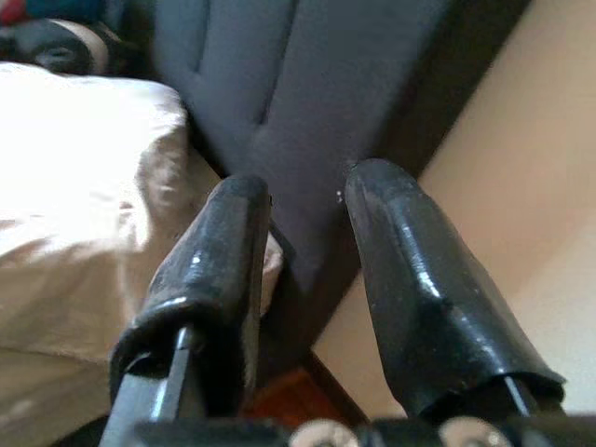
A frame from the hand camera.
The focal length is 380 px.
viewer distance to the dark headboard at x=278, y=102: 59 cm
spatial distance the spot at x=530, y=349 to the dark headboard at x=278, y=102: 57 cm
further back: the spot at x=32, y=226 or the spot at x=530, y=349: the spot at x=32, y=226
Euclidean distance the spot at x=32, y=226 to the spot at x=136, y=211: 11 cm
